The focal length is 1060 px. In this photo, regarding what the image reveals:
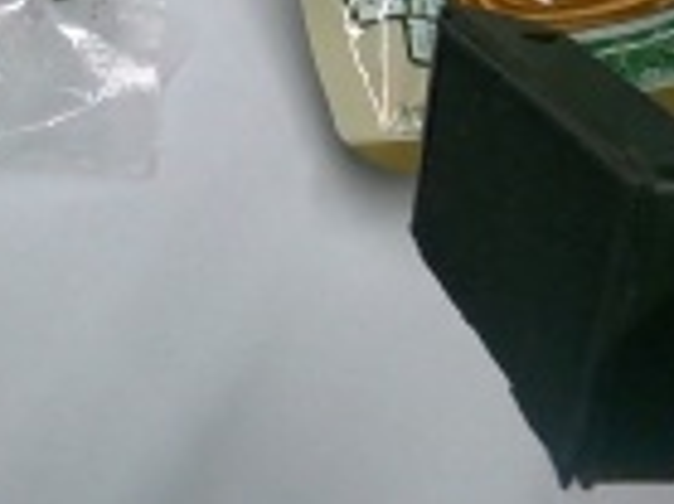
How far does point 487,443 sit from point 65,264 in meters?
0.073

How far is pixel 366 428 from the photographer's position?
0.173m

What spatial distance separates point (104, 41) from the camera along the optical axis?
0.197m

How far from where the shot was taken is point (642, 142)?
0.088 m

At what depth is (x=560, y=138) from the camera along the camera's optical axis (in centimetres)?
9.0

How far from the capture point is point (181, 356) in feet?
0.558

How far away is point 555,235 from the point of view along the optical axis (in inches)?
3.63

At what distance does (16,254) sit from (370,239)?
6.2 cm

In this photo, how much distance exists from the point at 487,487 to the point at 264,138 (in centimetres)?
7.1

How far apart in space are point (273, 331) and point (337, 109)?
1.86 inches

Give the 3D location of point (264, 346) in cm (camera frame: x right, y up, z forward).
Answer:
(-1.2, -1.5, 17.5)

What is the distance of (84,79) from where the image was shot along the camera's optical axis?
193mm

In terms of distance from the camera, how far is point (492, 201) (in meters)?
0.101

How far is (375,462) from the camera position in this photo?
0.170 metres

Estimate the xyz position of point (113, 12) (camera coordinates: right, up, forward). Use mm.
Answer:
(-43, 47, 199)

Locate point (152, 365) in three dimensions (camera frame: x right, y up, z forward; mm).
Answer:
(-30, -18, 168)

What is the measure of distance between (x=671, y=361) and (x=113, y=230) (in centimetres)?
11.0
